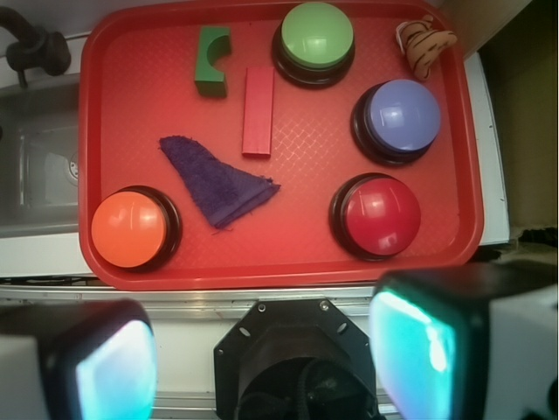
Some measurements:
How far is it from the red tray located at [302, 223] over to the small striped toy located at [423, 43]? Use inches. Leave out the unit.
8.4
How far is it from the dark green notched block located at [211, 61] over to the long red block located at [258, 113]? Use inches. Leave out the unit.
3.0
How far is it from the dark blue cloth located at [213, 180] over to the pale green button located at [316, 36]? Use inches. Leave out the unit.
6.8
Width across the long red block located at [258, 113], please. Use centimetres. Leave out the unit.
2.7
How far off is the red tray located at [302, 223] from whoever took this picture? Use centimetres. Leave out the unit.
29.1
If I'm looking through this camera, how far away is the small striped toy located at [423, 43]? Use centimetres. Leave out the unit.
26.9
